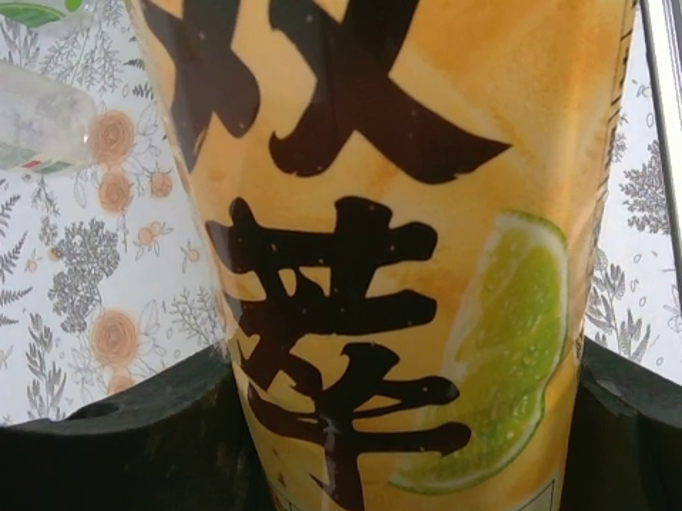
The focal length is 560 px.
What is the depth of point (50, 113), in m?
0.38
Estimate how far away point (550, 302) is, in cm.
6.7
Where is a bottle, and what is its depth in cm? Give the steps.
Pixel: (23, 121)
Edge pixels: (16, 169), (28, 72)
Size in pixels = √((28 - 16)² + (169 - 72)²) = 98 px
Actual size ≈ 6.5 cm
Distance from the camera = focal length × actual size / size in pixels = 560 × 6.5 / 98 = 37.1 cm
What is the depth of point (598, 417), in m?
0.08
